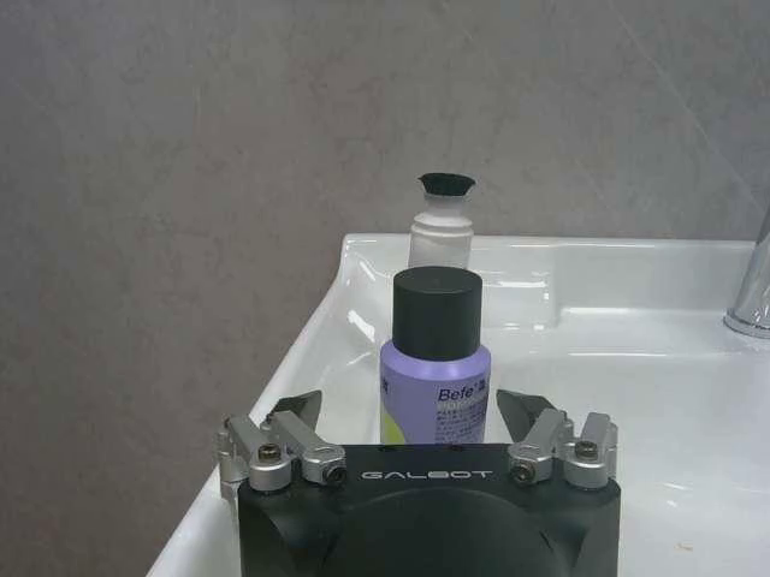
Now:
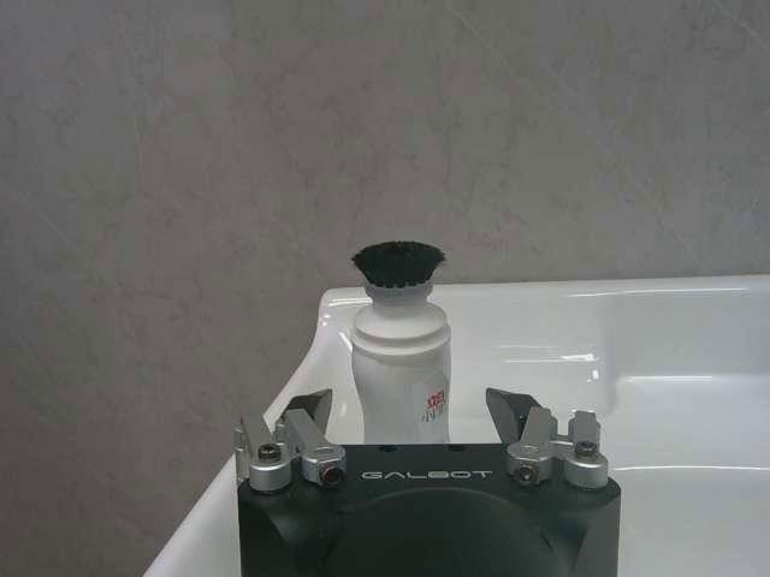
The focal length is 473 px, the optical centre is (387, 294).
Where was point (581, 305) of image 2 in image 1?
[539, 253]
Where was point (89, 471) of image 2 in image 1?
[107, 394]
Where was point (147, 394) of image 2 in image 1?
[174, 322]
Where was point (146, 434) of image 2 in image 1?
[167, 358]
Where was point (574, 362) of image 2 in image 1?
[531, 288]
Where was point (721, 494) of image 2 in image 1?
[626, 371]
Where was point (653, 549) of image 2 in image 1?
[582, 404]
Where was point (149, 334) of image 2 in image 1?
[184, 268]
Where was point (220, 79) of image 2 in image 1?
[277, 60]
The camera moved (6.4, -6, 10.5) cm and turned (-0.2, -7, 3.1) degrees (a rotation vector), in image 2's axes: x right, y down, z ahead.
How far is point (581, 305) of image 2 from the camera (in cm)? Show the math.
Same point in image 1: (539, 253)
Lens distortion: small
Without the rotation = (539, 253) rotated by (0.2, 7, -3.1) degrees = (603, 239)
Parallax in y = 239 - 305 = -66 px
Pixels from centre = 239 - 294 = -55 px
Depth = (focal length · move down - pixels from centre · move ahead) / parallax = (473 · (-6) - (-55) · 10.5) / (-66) = (-2838 - (-577.5)) / (-66) = -2260.5 / (-66) = 34.2 cm
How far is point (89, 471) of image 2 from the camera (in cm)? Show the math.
Same point in image 1: (107, 394)
Lens distortion: small
Without the rotation = (107, 394) rotated by (0.2, 7, -3.1) degrees = (186, 399)
Parallax in x = 186 - 89 = 97 px
Pixels from centre = 186 - 387 = -201 px
Depth = (focal length · move right - pixels from centre · move ahead) / parallax = (473 · 6.4 - (-201) · 10.5) / 97 = (3027.2 - (-2110.5)) / 97 = 5137.7 / 97 = 53.0 cm
